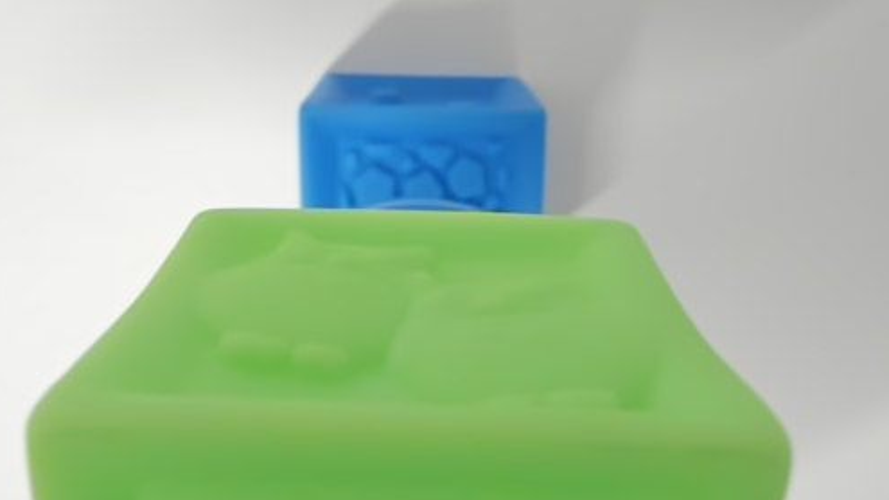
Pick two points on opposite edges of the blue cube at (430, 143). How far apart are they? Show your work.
Real span ≈ 5.3 cm
Endpoints: (300, 141), (544, 145)
Span in the image = √((544 - 300)² + (145 - 141)²) = 244 px
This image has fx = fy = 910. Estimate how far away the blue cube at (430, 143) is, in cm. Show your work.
Distance = focal length · real span / span in the image = 910 · 5.3 / 244 = 19.8 cm
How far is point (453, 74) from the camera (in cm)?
24.4
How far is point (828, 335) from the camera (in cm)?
26.6
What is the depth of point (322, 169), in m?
0.201
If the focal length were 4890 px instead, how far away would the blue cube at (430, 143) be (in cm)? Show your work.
Distance = focal length · real span / span in the image = 4890 · 5.3 / 244 = 106.2 cm
